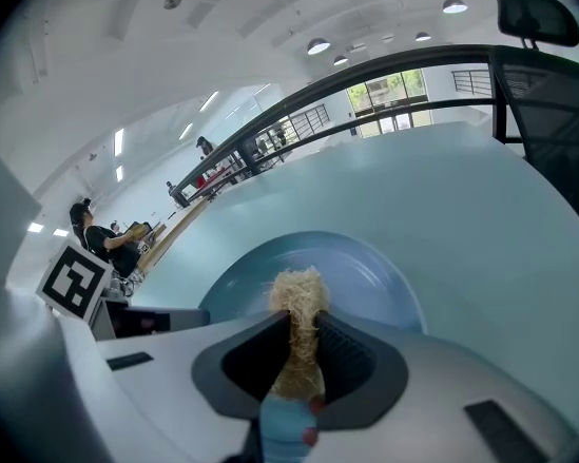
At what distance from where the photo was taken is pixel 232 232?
40.5 centimetres

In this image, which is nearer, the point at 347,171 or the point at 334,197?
the point at 334,197

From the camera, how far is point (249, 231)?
35.8cm

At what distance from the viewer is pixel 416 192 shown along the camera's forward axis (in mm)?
190

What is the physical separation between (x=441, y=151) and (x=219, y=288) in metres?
0.48

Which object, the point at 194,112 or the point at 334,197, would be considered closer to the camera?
the point at 334,197

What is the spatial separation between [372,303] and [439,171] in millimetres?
256

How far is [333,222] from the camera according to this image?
23.9 cm

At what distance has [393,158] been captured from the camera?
0.29m

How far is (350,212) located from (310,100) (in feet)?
2.23

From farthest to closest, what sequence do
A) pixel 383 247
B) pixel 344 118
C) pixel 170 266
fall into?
pixel 344 118 > pixel 170 266 > pixel 383 247

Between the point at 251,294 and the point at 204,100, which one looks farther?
the point at 204,100

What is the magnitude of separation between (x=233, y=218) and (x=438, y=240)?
48.7 cm

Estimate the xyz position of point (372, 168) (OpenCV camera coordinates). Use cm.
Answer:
(17.8, -13.7, 29.8)

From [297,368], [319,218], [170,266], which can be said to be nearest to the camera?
[297,368]

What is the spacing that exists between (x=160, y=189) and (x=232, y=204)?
5901 mm

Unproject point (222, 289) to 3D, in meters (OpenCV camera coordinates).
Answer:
(-0.098, 0.083, 0.212)

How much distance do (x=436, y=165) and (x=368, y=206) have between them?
166 mm

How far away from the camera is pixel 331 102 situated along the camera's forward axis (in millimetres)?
4858

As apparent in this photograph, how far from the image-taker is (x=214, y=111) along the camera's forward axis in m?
4.47

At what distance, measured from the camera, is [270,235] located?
301 millimetres

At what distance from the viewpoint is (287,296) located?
0.11 metres

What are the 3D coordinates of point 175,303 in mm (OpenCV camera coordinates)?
(-254, 158, 295)
